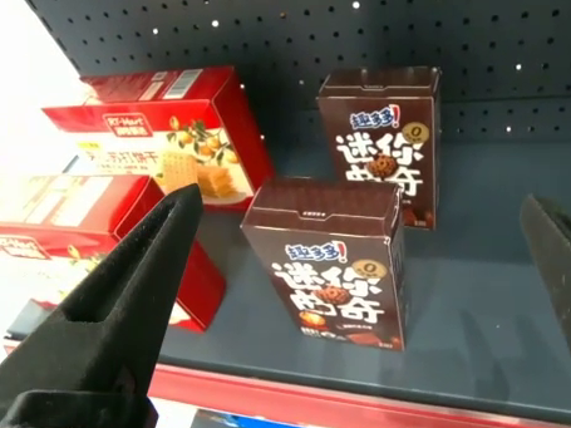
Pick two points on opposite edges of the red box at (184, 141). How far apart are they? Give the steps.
Actual size: about 19.8 cm
Edges: (81, 150), (260, 136)
Apparent size = sqrt((260 - 81)^2 + (150 - 136)^2) = 180 px
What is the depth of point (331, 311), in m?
0.303
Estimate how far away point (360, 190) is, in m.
0.240
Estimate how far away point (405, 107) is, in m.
0.305
